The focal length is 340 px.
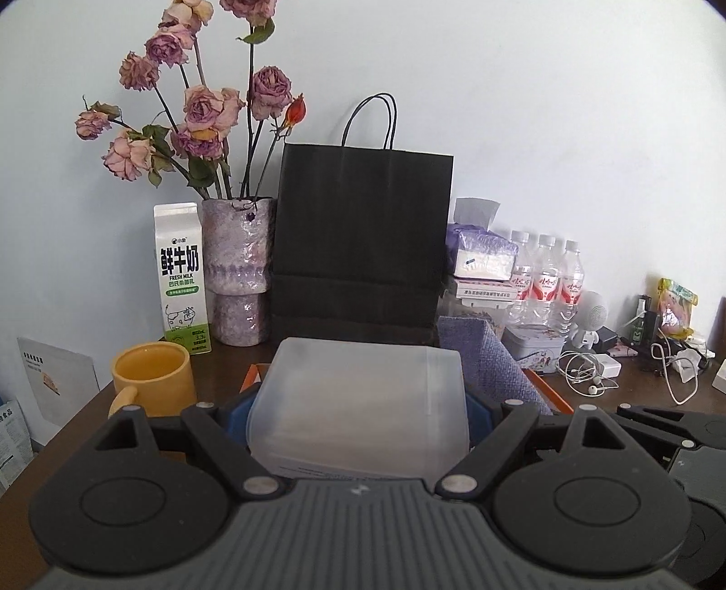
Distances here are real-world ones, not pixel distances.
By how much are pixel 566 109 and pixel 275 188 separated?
1.940ft

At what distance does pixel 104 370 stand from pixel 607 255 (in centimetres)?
124.3

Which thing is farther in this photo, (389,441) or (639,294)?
(639,294)

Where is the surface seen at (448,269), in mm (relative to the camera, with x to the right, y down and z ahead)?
(129, -49, 487)

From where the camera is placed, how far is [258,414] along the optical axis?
0.112 metres

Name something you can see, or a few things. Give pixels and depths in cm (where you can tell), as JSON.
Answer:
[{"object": "tissue pack", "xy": [483, 254], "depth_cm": 46.3}, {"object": "yellow mug", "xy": [152, 379]}, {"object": "milk carton", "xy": [182, 282], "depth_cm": 44.8}, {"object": "black paper bag", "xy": [363, 241], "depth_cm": 48.9}, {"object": "translucent plastic container", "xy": [359, 390], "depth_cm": 12.1}, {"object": "cloth", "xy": [490, 363]}]

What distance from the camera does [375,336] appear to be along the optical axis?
523 millimetres

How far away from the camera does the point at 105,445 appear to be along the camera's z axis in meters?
0.067

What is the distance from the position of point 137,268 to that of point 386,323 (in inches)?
20.99

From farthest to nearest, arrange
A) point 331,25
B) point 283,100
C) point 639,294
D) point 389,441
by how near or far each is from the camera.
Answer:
point 639,294 > point 331,25 > point 283,100 > point 389,441

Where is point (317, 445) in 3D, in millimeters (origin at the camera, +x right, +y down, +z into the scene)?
(-14, 47, 105)

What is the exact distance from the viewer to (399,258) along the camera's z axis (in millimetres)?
490

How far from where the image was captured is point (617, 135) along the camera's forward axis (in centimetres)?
51.2

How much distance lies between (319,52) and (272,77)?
0.706 ft

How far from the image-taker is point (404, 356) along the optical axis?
0.446 ft

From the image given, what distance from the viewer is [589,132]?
1.694 ft

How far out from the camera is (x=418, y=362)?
5.22 inches

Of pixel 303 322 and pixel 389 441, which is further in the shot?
pixel 303 322
